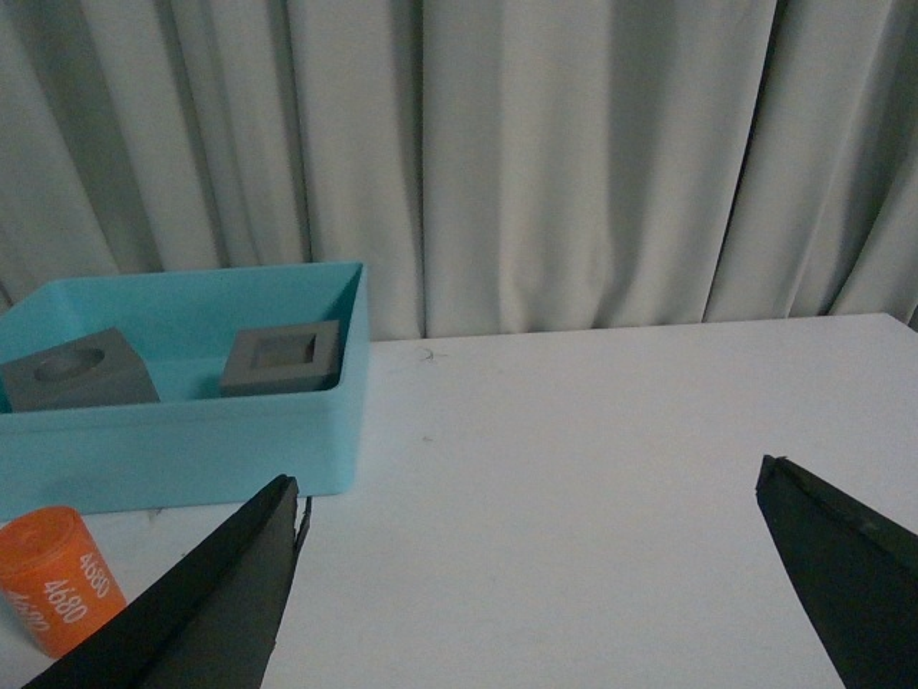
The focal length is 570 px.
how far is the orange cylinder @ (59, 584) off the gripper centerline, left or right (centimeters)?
Left by 22.6 cm.
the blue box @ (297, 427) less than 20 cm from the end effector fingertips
No.
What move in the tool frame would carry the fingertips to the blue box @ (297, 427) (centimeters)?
Left by 12.1 cm, down by 17.3 cm, forward by 23.9 cm.
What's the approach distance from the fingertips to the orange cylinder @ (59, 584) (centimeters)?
12.6 cm.
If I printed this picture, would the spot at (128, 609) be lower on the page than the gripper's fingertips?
Yes.
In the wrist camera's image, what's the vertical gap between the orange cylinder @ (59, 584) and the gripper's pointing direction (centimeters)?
Down by 19.4 cm.
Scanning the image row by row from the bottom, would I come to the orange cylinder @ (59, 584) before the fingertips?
Yes.
